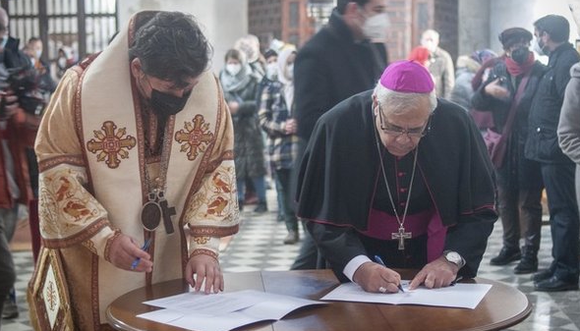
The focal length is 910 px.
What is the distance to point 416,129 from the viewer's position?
2.82m

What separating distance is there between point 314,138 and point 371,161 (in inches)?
8.7

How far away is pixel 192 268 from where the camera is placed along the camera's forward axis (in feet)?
9.24

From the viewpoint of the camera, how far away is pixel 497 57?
23.6ft

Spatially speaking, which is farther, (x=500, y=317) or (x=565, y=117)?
(x=565, y=117)

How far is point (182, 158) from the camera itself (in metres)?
2.91

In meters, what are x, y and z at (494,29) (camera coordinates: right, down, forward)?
(3.30, -2.19, 14.68)

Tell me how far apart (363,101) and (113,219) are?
3.04 ft

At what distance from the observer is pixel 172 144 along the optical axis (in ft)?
9.48

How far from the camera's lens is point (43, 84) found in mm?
4921

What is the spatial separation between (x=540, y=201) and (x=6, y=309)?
3823mm

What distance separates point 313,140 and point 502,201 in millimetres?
4114

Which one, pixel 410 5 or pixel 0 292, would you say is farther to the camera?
pixel 410 5

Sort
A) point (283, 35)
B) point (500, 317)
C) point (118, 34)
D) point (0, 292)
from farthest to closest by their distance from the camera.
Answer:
point (283, 35), point (0, 292), point (118, 34), point (500, 317)

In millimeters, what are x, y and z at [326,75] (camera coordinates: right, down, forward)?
(182, -445, 4498)

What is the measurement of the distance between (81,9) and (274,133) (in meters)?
8.42

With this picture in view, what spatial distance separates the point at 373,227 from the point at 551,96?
322 cm

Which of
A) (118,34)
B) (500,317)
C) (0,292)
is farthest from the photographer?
(0,292)

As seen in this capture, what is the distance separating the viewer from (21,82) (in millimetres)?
4589

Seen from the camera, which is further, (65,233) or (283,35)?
(283,35)

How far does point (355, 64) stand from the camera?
4534 mm

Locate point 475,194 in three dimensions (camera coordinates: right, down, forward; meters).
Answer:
(0.62, 0.10, 3.03)

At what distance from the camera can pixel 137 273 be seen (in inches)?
114
